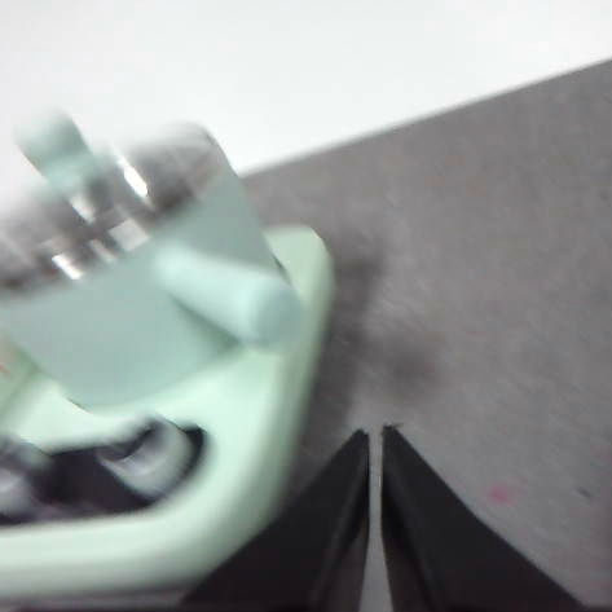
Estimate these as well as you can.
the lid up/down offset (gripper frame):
1.0 cm up.
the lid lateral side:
Left.
